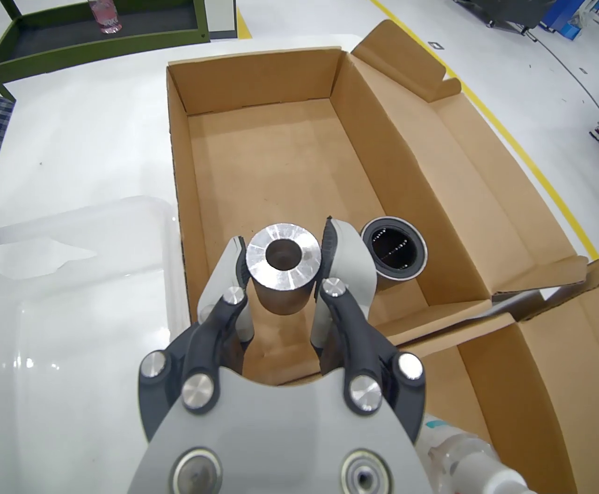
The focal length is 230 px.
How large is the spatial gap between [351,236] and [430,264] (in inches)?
5.69

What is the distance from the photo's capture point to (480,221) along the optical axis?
202mm

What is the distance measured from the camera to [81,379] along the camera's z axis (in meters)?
0.18

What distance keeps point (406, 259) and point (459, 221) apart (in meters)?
0.07

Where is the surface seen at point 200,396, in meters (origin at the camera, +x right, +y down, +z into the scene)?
(-0.023, 0.039, 0.055)

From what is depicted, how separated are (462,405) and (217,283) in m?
0.24

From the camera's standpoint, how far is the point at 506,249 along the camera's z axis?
0.21 metres

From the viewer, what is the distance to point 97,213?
13.1cm

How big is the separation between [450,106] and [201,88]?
39.3cm

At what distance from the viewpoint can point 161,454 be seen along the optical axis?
0.05m

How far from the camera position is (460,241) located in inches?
6.84

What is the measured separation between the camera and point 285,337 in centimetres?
19.9

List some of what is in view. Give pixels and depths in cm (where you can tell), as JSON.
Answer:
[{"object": "black ring-shaped bearing", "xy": [397, 256]}, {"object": "silver metal cylinder", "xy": [284, 280], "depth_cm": 10.4}]

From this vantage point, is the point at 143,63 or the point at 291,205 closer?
the point at 291,205

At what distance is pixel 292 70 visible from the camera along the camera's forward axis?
0.895 feet

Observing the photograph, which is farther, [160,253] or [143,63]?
[143,63]

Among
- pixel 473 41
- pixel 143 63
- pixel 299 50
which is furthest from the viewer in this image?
pixel 473 41

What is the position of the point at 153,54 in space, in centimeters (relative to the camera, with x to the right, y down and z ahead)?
(-22.3, -30.4, 34.3)
